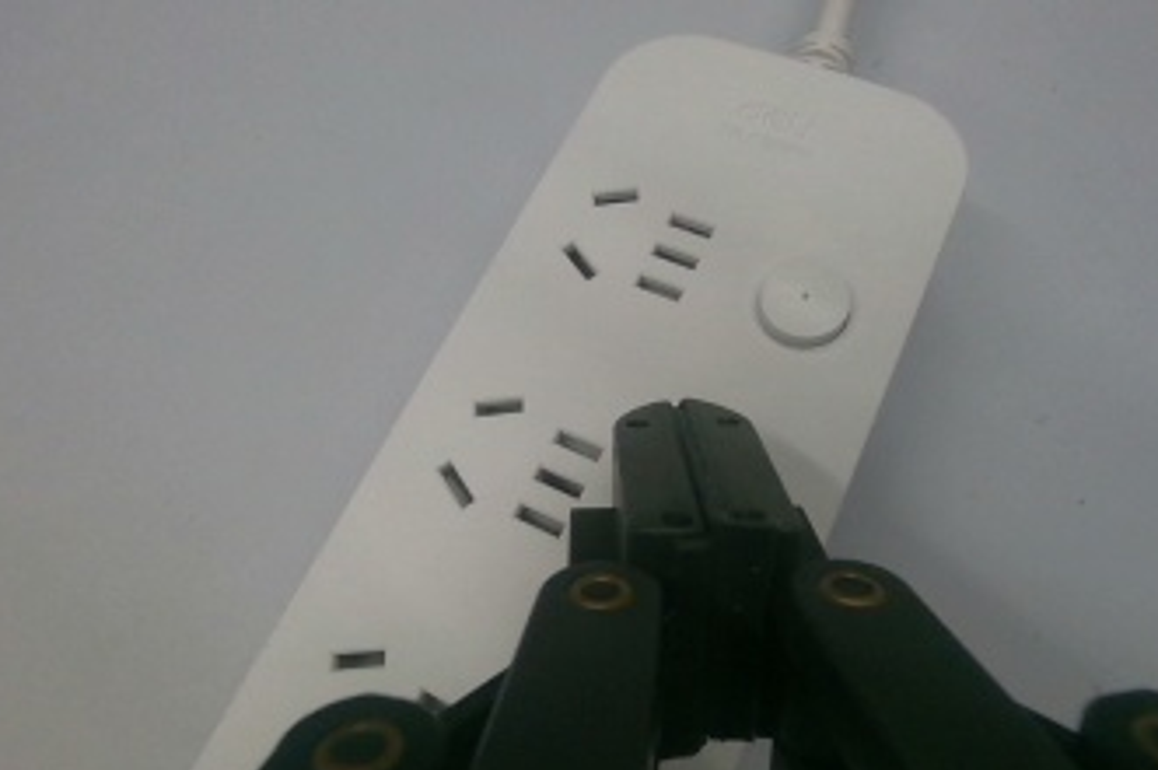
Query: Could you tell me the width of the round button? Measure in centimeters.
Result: The estimated width of the round button is 1.5 cm.
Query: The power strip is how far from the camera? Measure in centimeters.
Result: The power strip is at a depth of 13.2 cm.
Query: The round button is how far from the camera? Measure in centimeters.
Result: In this image, the depth of the round button is roughly 11.8 cm.
